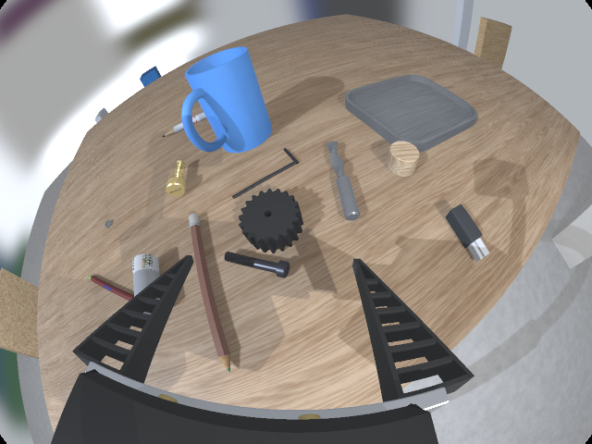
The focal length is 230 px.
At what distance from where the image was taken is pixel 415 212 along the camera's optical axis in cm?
17.0

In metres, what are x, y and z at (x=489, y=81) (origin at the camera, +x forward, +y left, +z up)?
(0.270, -0.385, 0.278)

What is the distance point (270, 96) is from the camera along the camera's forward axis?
30.2 centimetres

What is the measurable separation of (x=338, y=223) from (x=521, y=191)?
0.694 ft

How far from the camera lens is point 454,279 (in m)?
0.137

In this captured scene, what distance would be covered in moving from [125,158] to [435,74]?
56.8cm

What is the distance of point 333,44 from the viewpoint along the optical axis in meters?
0.405

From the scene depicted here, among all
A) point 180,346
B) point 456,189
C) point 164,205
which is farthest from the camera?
point 164,205

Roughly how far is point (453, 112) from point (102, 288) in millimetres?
486

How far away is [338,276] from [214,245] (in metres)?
0.107

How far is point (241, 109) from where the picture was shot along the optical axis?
200 mm

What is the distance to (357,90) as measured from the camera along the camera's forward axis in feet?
0.841

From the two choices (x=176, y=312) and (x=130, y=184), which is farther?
(x=130, y=184)

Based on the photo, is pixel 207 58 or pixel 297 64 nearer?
pixel 207 58

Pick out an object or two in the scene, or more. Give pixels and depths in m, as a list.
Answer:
- pencil [208,293]: 0.157 m
- hex key [269,176]: 0.213 m
- plug [467,231]: 0.138 m
- cylinder [402,158]: 0.174 m
- battery [144,272]: 0.159 m
- bolt [259,264]: 0.161 m

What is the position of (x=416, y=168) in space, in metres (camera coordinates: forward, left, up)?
(0.192, -0.115, 0.051)

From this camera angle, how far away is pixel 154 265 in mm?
171

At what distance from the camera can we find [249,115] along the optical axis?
209 millimetres
